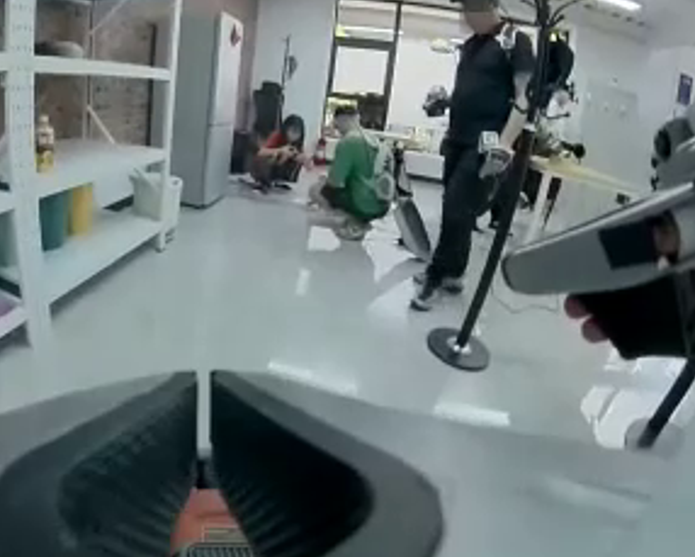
Depth of pixel column 394, row 200 from the viewer? [m] Answer in JSON.
Answer: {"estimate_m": 2.49}
Tell me the distance from the viewpoint to pixel column 436, row 59. [m] Answer in JSON.
Answer: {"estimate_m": 4.61}
distance camera pixel column 479, row 88
[m] Answer in JSON.
Answer: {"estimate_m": 1.74}
Which is further into the scene, pixel column 280, row 100 or pixel column 353, row 161? Answer in JSON.
Answer: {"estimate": "pixel column 280, row 100"}
Give me the difference in range between pixel column 224, row 49 and pixel column 212, row 541, the first being farther. [m] Answer in JSON.
Answer: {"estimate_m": 1.75}
Measure the straight-line distance from pixel column 280, row 100 to pixel column 353, row 161. [m] Answer in JSON.
Answer: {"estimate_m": 3.02}
I need the actual distance from pixel column 479, row 88 to pixel column 394, row 200, not the on-screen one. [m] Answer in JSON.
Answer: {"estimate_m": 0.93}
